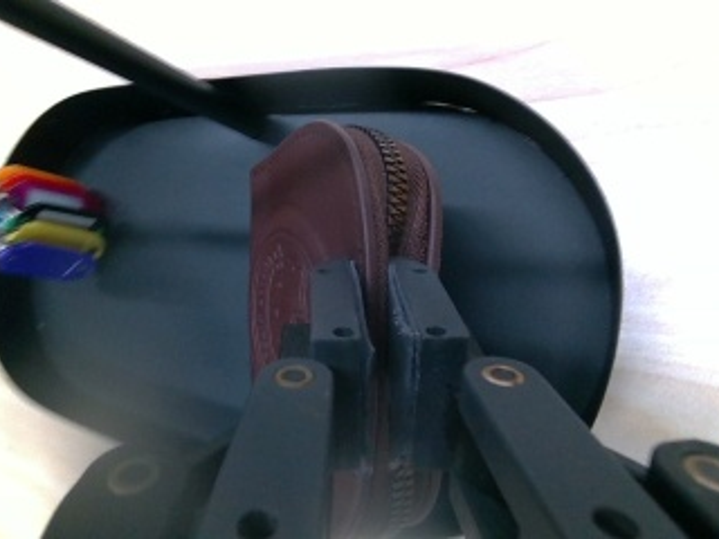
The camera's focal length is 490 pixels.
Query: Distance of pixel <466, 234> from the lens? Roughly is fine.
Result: approximately 7 in
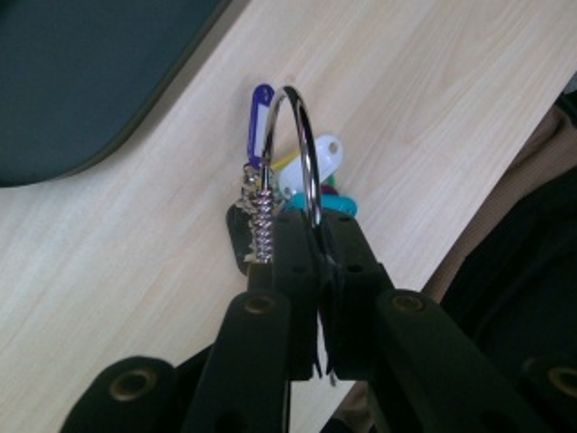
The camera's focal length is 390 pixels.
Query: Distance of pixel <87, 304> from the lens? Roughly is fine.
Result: approximately 9 in
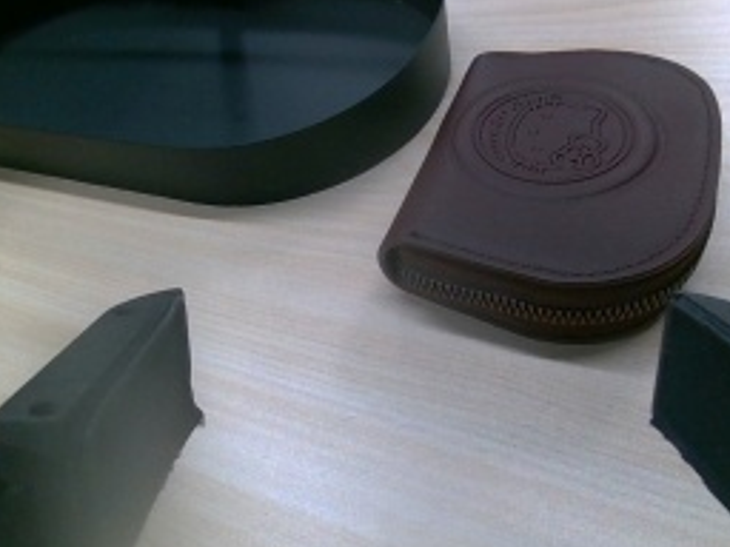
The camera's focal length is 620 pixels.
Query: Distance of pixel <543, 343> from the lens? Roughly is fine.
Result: approximately 7 in
